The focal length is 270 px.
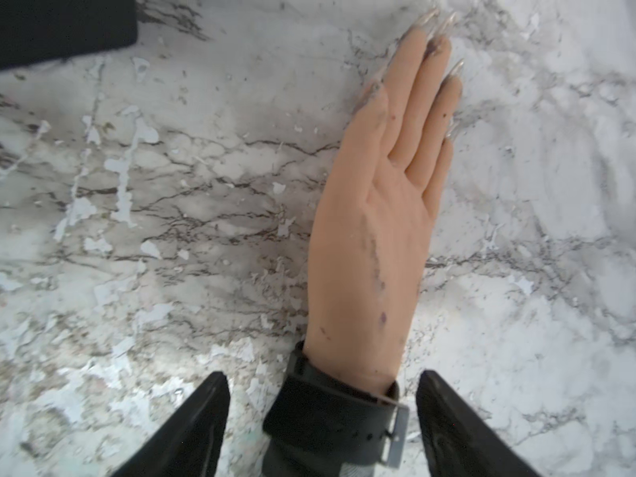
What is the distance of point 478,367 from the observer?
0.685 ft

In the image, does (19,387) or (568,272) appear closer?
(19,387)

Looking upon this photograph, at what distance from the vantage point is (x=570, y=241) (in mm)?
241

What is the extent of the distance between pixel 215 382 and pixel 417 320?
0.456ft

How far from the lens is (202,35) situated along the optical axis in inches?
4.85

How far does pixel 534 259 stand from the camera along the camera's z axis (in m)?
0.224

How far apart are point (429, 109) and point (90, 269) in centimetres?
19.2

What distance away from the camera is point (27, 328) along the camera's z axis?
10.8cm

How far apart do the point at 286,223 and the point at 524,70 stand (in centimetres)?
21.5

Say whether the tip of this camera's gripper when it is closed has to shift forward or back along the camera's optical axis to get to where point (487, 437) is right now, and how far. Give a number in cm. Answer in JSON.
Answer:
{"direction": "back", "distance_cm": 2.8}

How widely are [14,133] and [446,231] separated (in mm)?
226

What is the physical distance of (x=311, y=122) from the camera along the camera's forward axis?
0.145 meters

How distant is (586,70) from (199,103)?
0.317 metres

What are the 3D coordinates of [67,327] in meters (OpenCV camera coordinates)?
(-0.107, 0.036, 0.113)

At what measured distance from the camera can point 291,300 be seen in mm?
149

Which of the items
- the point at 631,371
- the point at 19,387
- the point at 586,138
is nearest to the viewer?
the point at 19,387

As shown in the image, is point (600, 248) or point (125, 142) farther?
point (600, 248)

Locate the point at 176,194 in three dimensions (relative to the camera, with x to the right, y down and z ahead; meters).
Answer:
(-0.066, -0.019, 0.124)

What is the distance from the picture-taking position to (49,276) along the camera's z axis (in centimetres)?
11.0

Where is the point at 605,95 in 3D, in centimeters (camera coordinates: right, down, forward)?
(26.4, -12.2, 24.5)

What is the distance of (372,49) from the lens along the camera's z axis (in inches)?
6.12

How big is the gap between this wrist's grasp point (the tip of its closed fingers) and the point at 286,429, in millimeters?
35

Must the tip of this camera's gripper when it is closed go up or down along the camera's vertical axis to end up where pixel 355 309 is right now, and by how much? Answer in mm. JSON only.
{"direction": "up", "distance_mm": 20}

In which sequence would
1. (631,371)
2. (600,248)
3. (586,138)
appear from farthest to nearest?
1. (631,371)
2. (600,248)
3. (586,138)

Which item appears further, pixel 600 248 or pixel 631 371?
pixel 631 371

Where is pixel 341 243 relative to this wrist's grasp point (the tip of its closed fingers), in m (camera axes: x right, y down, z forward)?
(0.010, -0.048, 0.022)

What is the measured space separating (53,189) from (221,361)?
4.00 inches
